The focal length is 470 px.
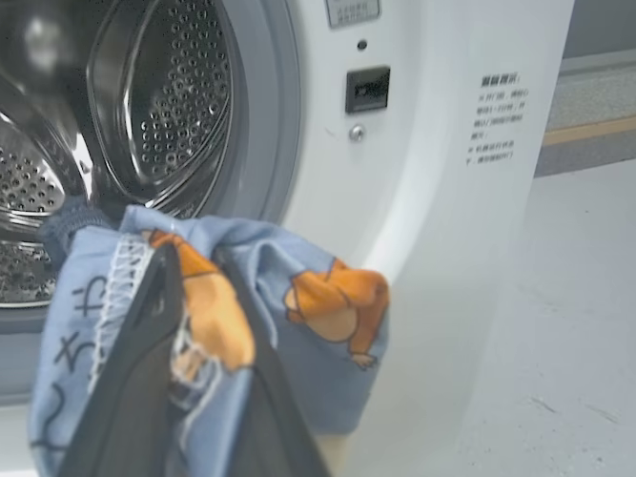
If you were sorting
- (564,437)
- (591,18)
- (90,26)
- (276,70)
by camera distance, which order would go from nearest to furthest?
(276,70)
(90,26)
(564,437)
(591,18)

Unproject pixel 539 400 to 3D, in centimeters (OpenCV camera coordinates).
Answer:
(31.6, 23.6, 75.5)

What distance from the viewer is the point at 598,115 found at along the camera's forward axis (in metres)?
1.418

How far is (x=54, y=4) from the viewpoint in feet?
1.657

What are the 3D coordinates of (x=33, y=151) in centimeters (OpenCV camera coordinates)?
(-38.8, -12.2, 57.7)

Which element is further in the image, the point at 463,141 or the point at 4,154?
the point at 4,154

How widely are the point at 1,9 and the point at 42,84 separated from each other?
98mm

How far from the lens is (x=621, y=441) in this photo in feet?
2.304

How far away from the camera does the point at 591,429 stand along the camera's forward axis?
0.714 meters

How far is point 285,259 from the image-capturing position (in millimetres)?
114

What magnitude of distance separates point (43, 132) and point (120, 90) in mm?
122

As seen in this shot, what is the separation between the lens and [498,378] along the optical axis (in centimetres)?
78.7

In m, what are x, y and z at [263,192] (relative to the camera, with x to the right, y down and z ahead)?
(-0.032, -0.027, 0.273)

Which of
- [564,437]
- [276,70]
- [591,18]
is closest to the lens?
[276,70]

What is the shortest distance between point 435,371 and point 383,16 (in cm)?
26.2

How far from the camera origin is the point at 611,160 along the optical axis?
141.8 centimetres

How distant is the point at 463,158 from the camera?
0.289 m

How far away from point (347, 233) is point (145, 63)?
430 millimetres

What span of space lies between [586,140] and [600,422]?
858 millimetres

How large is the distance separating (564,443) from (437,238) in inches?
20.95

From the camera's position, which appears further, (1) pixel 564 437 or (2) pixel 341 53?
(1) pixel 564 437

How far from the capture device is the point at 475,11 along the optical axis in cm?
24.6
